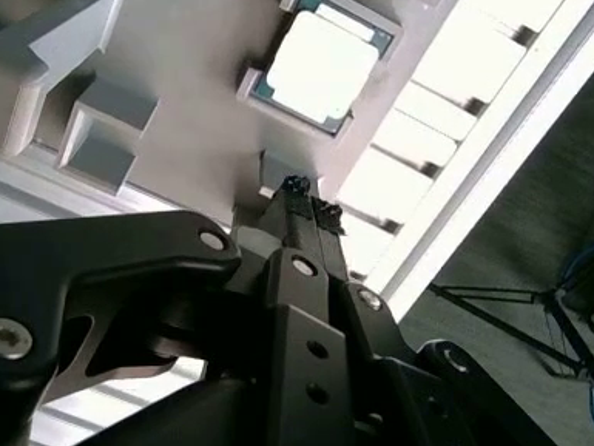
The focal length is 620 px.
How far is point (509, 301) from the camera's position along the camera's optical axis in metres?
1.344

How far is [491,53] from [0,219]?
0.930ft

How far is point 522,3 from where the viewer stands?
305 millimetres

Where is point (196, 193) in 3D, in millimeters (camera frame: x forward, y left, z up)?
(341, 56, 16)

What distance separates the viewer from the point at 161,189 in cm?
33.9

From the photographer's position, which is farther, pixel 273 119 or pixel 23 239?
pixel 273 119

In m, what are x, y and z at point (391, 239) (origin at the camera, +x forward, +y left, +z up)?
(0.366, -0.055, -0.010)

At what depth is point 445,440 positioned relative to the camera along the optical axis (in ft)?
0.278

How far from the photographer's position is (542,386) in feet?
5.064

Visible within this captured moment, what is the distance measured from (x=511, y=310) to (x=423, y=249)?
1.089 m

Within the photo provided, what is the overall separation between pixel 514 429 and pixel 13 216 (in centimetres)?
32.0

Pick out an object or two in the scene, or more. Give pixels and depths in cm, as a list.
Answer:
- table (503,34): 31.2 cm

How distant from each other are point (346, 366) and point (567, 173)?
1296 millimetres

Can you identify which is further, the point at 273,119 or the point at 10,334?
the point at 273,119

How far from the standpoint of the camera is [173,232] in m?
0.109

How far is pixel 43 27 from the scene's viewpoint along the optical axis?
19.8 centimetres

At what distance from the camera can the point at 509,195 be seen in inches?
50.79

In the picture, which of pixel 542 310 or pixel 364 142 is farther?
pixel 542 310
